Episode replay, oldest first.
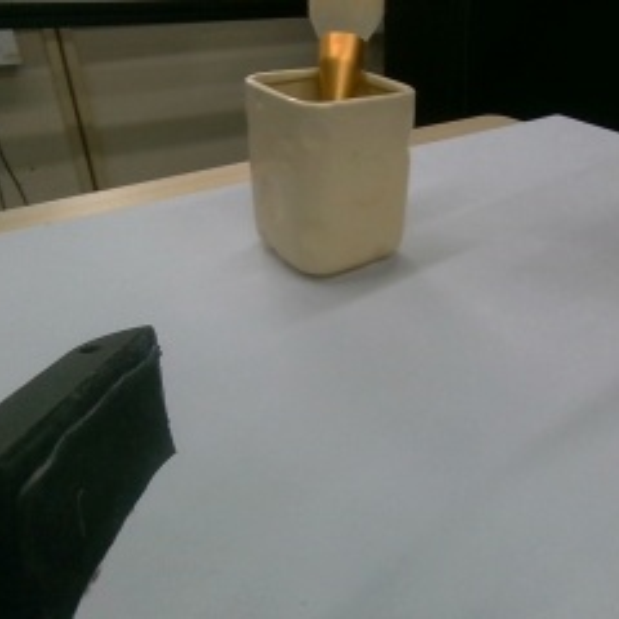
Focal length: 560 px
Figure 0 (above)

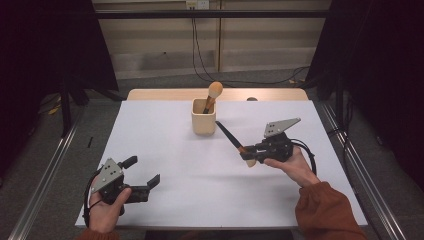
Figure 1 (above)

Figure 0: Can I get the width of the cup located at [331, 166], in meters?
Around 0.097 metres.

